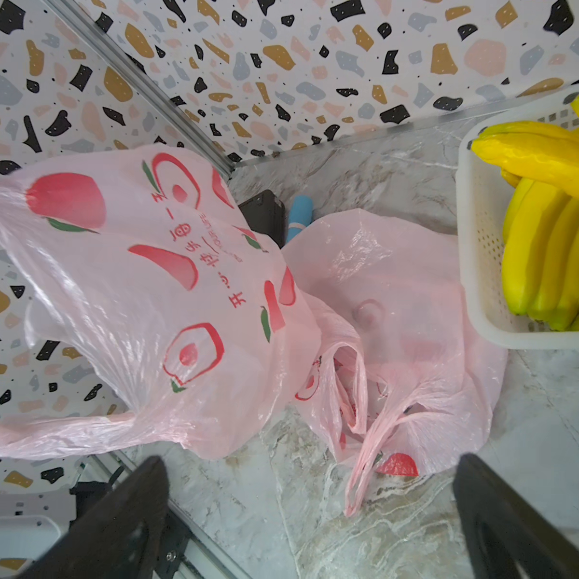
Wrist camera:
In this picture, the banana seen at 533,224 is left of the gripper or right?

Should be right.

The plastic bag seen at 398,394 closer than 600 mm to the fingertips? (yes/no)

Yes

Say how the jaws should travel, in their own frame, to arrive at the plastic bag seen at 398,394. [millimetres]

It's 102 mm right, 197 mm down and 237 mm forward in the gripper's frame.

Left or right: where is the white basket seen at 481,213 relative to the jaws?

That's right.

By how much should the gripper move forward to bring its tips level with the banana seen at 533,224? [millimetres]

245 mm from the fingertips.

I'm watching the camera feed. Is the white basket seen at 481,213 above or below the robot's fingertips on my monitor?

In the image, the white basket seen at 481,213 is above the robot's fingertips.

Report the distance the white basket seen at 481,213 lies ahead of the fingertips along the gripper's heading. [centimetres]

Something like 30.6 cm.

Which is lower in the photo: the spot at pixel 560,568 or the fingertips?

In the photo, the spot at pixel 560,568 appears lower than the fingertips.

